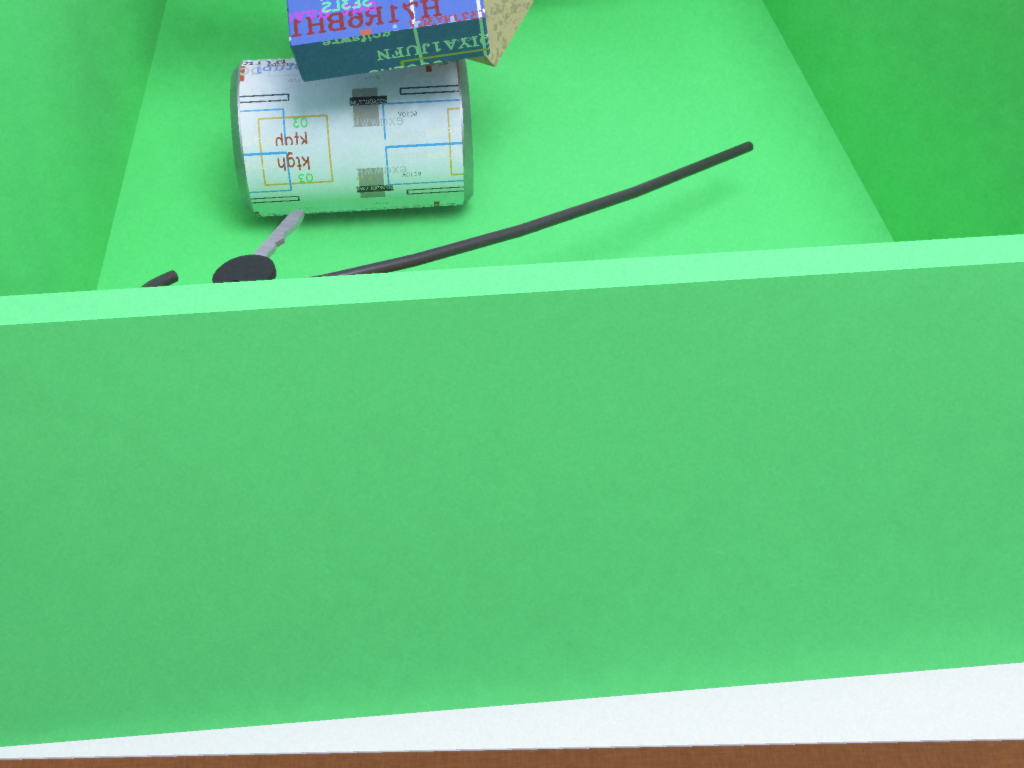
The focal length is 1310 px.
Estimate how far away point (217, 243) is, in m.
0.633
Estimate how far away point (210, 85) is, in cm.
75.2
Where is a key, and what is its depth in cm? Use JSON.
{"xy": [260, 258], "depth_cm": 50.9}
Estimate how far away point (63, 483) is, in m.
0.351
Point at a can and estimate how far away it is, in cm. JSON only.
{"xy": [351, 138], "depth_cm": 60.2}
